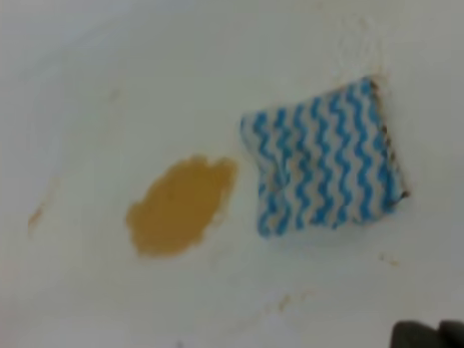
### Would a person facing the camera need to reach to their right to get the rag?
No

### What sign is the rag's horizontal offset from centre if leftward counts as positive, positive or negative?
Negative

